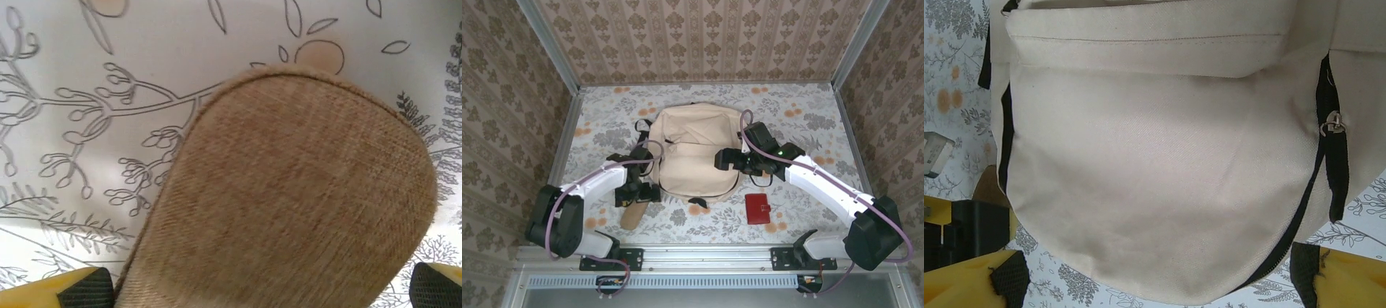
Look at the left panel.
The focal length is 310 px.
Which way should you move, and how far in each direction, so you point directly at the tan pencil pouch at (292, 213), in mm?

7 mm to the right; 32 mm up.

